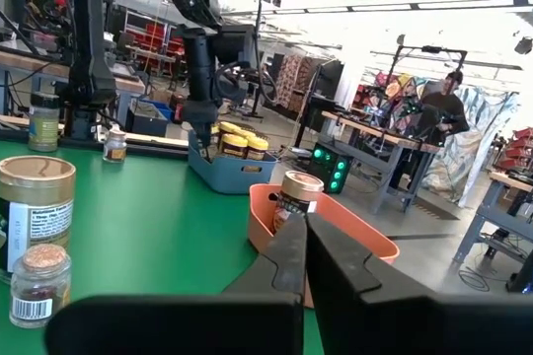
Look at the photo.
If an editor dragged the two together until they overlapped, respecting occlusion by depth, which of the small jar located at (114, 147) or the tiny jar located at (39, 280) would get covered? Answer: the small jar
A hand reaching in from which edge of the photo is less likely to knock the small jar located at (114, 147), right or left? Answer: right
